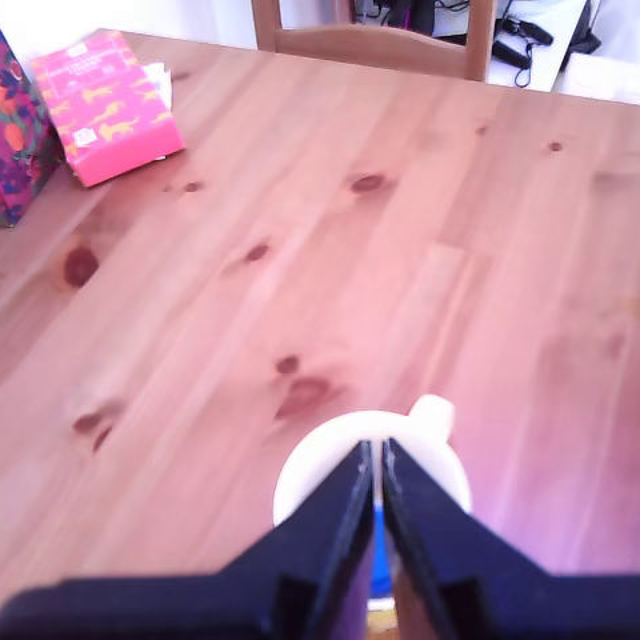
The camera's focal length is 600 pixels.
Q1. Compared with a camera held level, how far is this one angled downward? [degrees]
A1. 53 deg

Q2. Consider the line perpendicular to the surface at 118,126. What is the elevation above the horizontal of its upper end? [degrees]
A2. 87 deg

